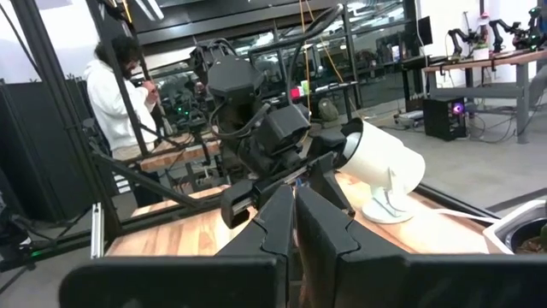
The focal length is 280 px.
**How much more depth does the surface at (500, 145) have than the surface at (101, 48)? Give it in centimeters. Roughly is fine. Don't use digits.**
eighty-three centimetres

**How much more depth does the surface at (468, 108) have than the surface at (525, 161)? Give it in centimeters. Roughly is fine. Don't use digits.**
eighty-one centimetres

**How much more depth does the surface at (370, 63) have than the surface at (131, 127)? Give it in centimeters. Roughly is fine. Don't use digits.**
two hundred eighty centimetres

**distance the surface at (131, 127) and the surface at (101, 48)
Give it in centimeters. Roughly is fine. Don't use digits.**
sixty-one centimetres

**what's the real distance the surface at (500, 145) to the surface at (525, 161)
Give it in centimeters. Roughly is fine. Don't use digits.**
forty-five centimetres

**What is the distance between the surface at (370, 63) and the surface at (468, 108), measured point to point? Give it in centimeters. Roughly is fine. Don't use digits.**
one hundred ninety-two centimetres

